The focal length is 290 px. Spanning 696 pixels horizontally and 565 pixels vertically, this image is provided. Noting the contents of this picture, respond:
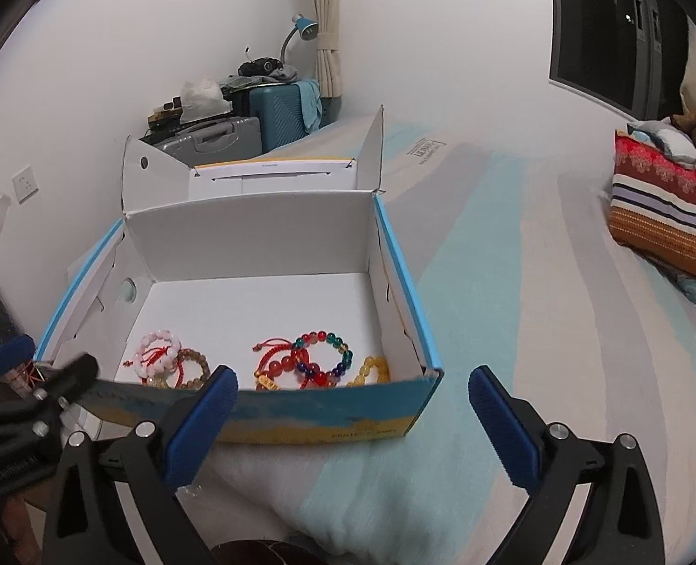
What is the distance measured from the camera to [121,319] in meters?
0.283

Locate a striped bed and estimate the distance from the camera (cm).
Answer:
[512, 313], 33.9 cm

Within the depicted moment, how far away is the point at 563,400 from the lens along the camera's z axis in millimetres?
234

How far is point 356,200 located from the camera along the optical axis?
12.61 inches

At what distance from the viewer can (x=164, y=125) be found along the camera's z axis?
28.72 inches

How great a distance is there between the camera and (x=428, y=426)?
0.232m

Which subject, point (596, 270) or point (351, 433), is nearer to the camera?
point (351, 433)

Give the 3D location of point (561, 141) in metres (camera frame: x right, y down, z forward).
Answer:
(0.893, -0.610, 0.855)

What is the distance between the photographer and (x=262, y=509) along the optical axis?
189mm

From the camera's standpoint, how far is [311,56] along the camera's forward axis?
106.3 centimetres

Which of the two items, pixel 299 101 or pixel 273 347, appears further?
pixel 299 101

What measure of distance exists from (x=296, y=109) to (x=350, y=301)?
1077 millimetres

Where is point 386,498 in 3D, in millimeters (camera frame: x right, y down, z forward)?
(30, 174, 182)

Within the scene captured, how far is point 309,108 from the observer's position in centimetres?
112.2

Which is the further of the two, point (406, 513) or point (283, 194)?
point (283, 194)

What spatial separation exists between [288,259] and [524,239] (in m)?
0.480

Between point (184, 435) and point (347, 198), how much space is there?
29.5cm

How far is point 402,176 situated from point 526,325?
573 mm
